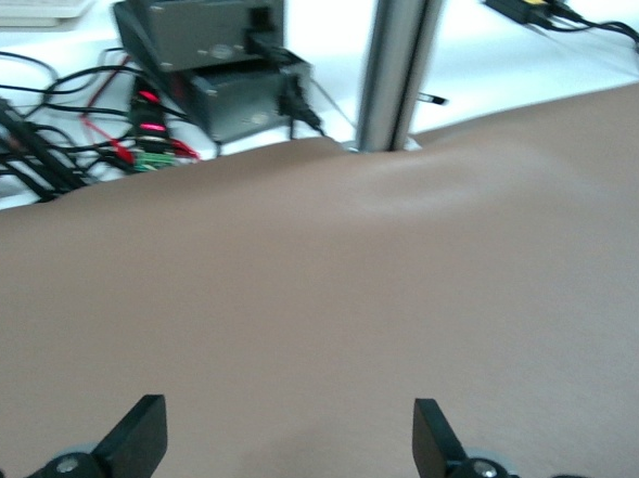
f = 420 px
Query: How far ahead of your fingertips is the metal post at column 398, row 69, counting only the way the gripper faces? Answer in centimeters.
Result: Approx. 19.5 cm.
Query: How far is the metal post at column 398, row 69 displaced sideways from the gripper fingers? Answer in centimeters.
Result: Right 7.7 cm.
